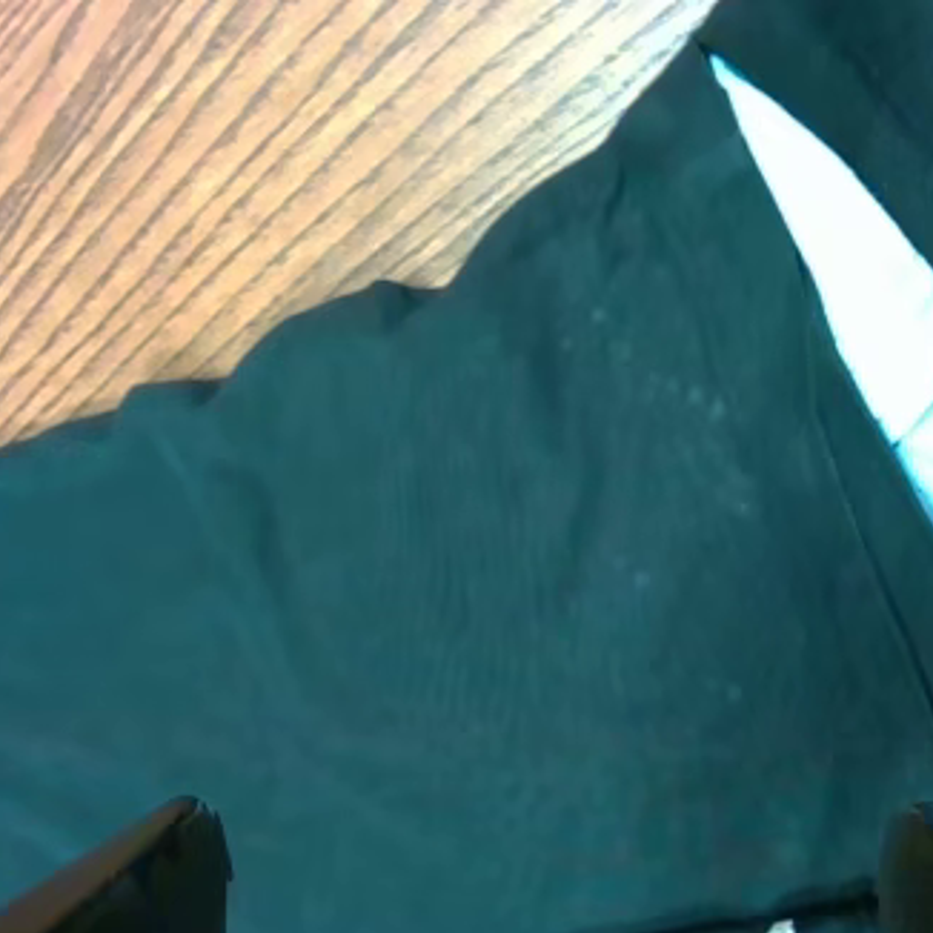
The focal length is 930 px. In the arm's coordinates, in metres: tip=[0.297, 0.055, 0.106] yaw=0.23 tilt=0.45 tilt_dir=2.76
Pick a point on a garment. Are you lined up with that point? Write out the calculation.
Garment: pixel (479, 590)
Where the gripper would land: (750, 586)
Offset right in the image ~ -0.066 m
Offset up in the image ~ -0.008 m
Image right, in the arm's axes = (cos(yaw), sin(yaw)) = (cos(0.23), sin(0.23)) = (0.974, 0.228)
Image up, in the arm's axes = (-sin(yaw), cos(yaw)) = (-0.228, 0.974)
Move = offset right * image right + offset up * image up = -0.066 * (0.974, 0.228) + (-0.008) * (-0.228, 0.974) = (-0.062, -0.023) m
Target = tip + move = (0.297, 0.055) + (-0.062, -0.023) = (0.235, 0.032) m
Length of the move = sqrt((-0.062)**2 + (-0.023)**2) = 0.066 m
Lined up (within 0.02 m)? 0.066 >= 0.02, so no
